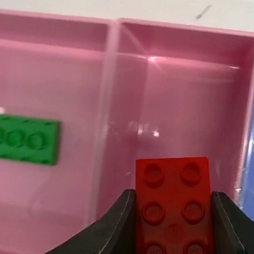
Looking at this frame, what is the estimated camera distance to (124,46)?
18.9 centimetres

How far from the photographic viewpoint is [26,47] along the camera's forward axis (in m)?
0.266

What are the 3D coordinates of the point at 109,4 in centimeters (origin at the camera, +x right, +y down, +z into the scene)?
(-1.2, -8.8, 25.5)

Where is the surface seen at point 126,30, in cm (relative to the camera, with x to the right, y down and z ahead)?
(0.0, -5.1, 18.5)

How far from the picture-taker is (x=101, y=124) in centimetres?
18.0

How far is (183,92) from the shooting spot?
234 mm

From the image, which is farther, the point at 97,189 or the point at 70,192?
the point at 70,192

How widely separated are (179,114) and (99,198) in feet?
0.287

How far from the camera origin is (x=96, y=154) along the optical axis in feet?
0.589

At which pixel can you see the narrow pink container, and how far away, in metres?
(176, 86), 0.236 metres

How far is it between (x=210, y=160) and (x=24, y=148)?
5.23 inches

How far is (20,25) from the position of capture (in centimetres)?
21.4

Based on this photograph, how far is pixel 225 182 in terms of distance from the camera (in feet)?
0.699

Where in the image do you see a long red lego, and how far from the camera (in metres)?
(177,239), 0.126 metres

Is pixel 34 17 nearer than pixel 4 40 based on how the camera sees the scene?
Yes

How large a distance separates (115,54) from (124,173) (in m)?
0.080

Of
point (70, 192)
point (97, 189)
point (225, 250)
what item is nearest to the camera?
point (225, 250)

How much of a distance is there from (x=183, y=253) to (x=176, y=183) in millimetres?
28

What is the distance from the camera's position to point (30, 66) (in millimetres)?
265
